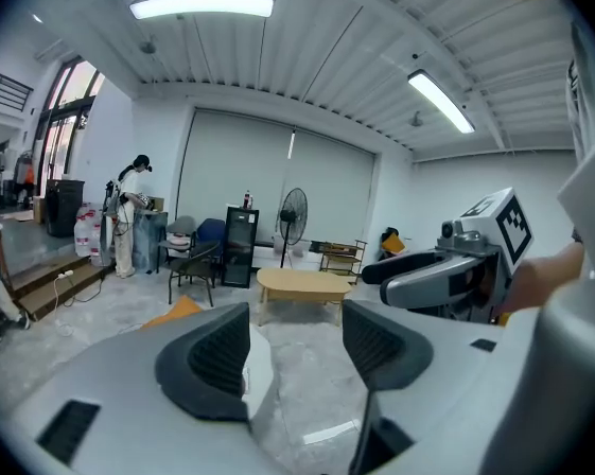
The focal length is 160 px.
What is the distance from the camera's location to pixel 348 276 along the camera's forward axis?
8.878 ft

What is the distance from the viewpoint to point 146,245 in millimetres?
1519

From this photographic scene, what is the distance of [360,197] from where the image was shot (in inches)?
110.29

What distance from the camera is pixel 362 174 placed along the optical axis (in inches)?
106.69

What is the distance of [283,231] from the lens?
6.871ft

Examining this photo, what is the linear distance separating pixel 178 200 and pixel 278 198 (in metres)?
1.607

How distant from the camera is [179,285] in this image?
160.6 centimetres

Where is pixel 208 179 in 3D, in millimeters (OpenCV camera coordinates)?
(-1370, -876, 2151)

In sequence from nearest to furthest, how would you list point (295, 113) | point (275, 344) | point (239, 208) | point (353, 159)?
point (275, 344)
point (239, 208)
point (295, 113)
point (353, 159)

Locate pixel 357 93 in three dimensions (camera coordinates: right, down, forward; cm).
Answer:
(78.9, -182.0, 151.0)

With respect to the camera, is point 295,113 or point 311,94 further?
point 295,113

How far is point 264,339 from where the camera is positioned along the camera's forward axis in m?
0.981

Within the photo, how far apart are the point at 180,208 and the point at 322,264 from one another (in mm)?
2512

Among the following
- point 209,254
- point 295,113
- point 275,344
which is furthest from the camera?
point 295,113

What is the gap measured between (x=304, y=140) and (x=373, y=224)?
193.0 centimetres

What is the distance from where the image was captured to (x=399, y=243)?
2.718 meters

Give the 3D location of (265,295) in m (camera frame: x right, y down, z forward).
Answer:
(-0.283, 0.522, 1.380)

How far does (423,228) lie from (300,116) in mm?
2949

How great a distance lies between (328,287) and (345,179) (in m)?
1.981

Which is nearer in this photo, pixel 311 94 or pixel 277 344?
pixel 277 344

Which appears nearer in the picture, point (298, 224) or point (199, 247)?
point (199, 247)

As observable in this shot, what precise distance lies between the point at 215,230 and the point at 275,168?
1306mm

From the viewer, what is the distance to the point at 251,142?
2.166 m
